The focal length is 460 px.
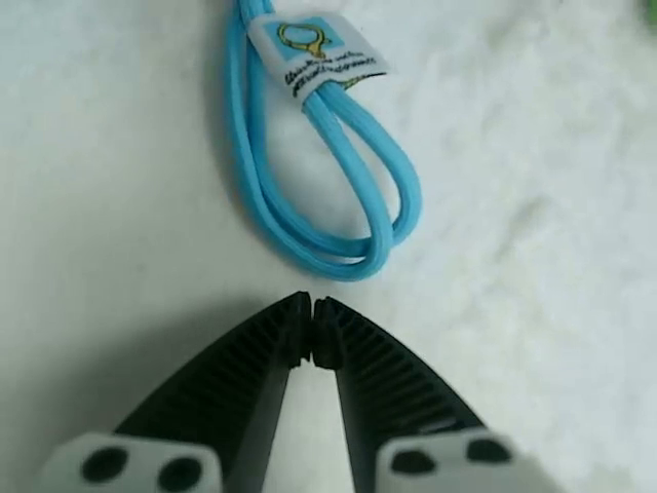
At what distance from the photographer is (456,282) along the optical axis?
181 millimetres

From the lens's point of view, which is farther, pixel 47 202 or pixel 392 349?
pixel 47 202

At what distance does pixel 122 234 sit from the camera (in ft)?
0.496

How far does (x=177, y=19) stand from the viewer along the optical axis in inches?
6.21

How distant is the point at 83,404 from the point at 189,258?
0.182 ft

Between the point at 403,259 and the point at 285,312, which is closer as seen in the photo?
the point at 285,312

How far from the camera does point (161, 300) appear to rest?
15.2 cm

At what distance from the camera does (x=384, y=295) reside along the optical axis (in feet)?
0.571

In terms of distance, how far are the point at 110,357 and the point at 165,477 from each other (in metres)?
0.088

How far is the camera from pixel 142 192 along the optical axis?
0.502ft

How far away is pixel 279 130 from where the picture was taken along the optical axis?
0.167 meters

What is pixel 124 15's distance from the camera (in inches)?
6.12

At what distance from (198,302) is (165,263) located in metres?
0.017

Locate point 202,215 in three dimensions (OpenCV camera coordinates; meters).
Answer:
(-0.046, -0.011, 0.156)

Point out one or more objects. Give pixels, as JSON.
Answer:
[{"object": "looped blue cord", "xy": [319, 175]}]

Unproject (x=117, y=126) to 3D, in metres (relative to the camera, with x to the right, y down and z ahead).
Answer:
(-0.073, -0.039, 0.153)

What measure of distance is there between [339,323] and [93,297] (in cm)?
8.3

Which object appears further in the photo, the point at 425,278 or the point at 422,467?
the point at 425,278
